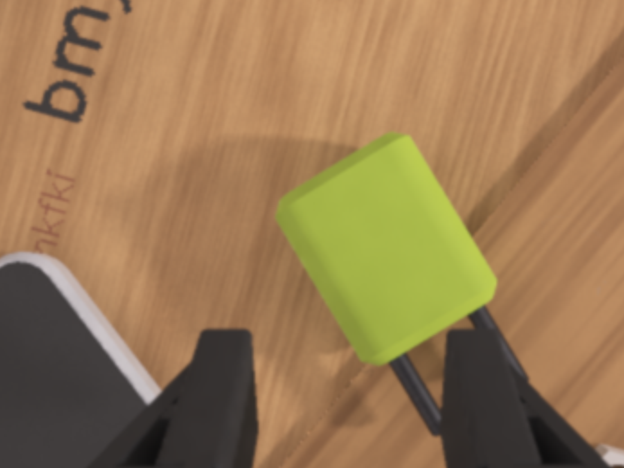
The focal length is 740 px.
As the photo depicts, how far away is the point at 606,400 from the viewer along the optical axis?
15.4 centimetres

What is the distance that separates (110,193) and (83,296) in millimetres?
24

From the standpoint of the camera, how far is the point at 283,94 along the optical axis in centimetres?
16.7

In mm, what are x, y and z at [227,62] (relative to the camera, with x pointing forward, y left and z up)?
(168, 19, 38)

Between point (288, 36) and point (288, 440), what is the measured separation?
0.293 feet

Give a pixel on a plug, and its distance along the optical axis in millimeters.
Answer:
(391,258), 144 millimeters

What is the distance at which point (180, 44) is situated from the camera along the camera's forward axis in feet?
0.556

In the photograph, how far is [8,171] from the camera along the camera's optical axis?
0.172 meters

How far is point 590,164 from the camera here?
0.515 feet

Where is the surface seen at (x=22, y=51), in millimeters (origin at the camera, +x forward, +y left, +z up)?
(173, 65, 41)

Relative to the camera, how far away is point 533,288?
0.157 metres

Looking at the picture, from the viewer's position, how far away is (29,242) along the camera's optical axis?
0.559ft

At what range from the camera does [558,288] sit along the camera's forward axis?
156 mm
